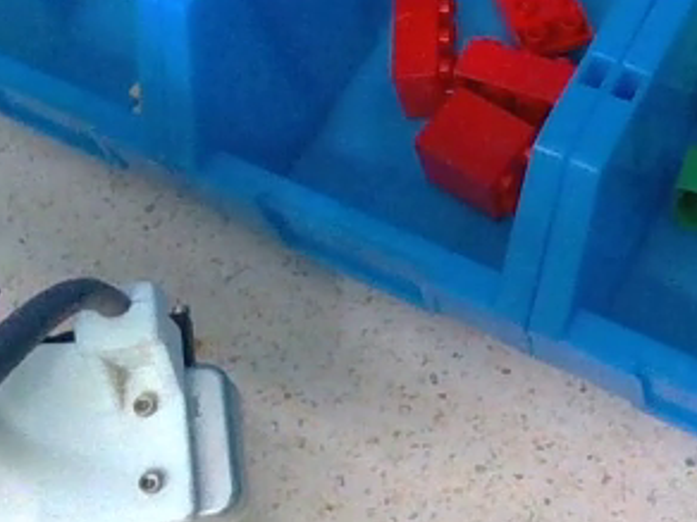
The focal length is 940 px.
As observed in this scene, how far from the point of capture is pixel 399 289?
35.4 cm

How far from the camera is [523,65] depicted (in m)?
0.375

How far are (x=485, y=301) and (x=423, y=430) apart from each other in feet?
0.231

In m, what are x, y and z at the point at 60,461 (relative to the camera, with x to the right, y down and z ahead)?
(-0.071, 0.051, 0.252)

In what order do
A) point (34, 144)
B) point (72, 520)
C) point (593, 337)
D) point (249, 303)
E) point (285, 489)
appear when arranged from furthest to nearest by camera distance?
point (34, 144), point (249, 303), point (285, 489), point (593, 337), point (72, 520)

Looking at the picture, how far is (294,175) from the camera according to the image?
41.6 centimetres

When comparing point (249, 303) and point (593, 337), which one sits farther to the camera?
point (249, 303)

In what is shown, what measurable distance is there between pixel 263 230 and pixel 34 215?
12.5cm

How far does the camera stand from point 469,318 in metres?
0.337

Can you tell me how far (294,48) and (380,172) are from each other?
0.206ft

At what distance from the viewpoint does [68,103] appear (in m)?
0.396

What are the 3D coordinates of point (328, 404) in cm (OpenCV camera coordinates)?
(-0.7, 5.6, 37.3)

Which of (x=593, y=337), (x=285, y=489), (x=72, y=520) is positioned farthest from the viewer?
(x=285, y=489)

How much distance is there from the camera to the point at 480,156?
1.192 feet

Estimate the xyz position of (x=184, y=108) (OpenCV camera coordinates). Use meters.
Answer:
(-0.057, -0.055, 0.350)

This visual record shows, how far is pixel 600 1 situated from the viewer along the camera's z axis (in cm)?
41.5

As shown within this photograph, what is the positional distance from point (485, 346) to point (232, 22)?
0.154 metres

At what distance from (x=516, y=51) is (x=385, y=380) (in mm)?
144

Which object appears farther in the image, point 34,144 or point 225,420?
point 34,144

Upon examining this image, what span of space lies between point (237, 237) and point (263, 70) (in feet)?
0.255

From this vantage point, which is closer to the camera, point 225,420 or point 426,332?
point 225,420

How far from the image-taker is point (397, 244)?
1.083 feet

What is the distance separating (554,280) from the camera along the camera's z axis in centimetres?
29.0
